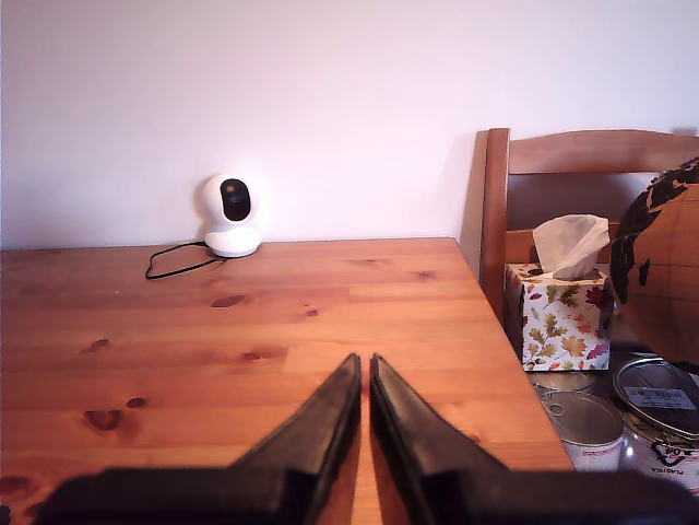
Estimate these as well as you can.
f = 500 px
Checking: how far is pixel x=576, y=373 from my camera right now?
About 735 mm.
What depth would a depth sensor at the camera report for pixel x=508, y=188?
About 777 mm.
Estimate depth: pixel x=50, y=78.
About 746 mm.
Depth to pixel x=144, y=370, please.
About 499 mm.
What distance is there between pixel x=324, y=422 and pixel x=7, y=282?
About 808 mm.
Is pixel x=448, y=388 more than 200 mm from where the picture was taken?
Yes.
